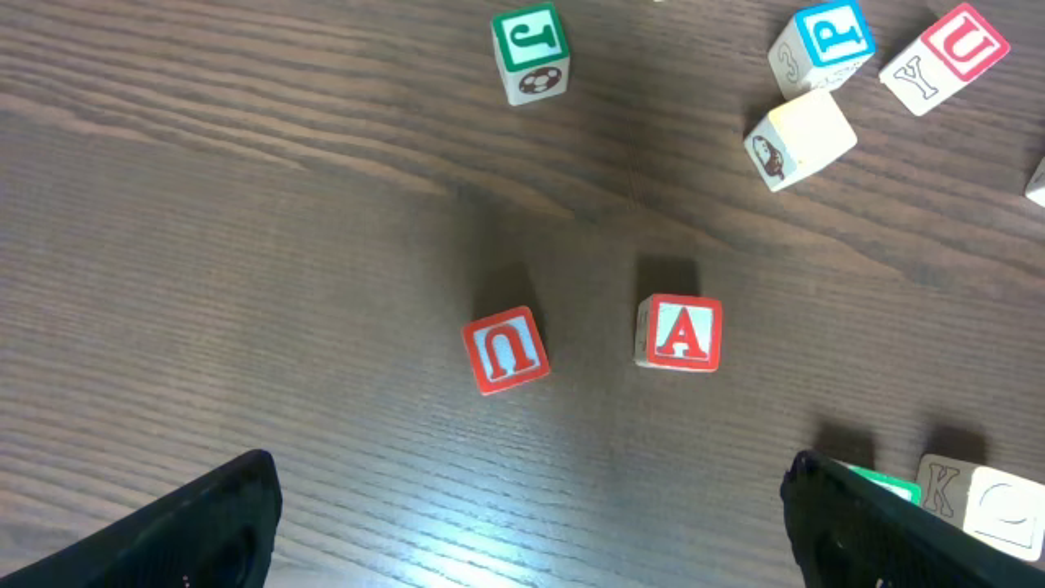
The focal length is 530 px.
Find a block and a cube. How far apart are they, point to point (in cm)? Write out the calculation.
Block: pixel (531, 49), depth ≈ 23.8 cm
Cube: pixel (804, 136), depth ≈ 23.0 cm
Gap in the image plane ≈ 12.6 cm
Depth gap = 23.8 - 23.0 = 0.8 cm
Total distance = √(gap in the image plane² + depth gap²) = √(12.6² + 0.8²) = 12.6 cm
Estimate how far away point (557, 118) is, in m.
0.266
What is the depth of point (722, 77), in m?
0.267
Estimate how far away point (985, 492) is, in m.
0.207
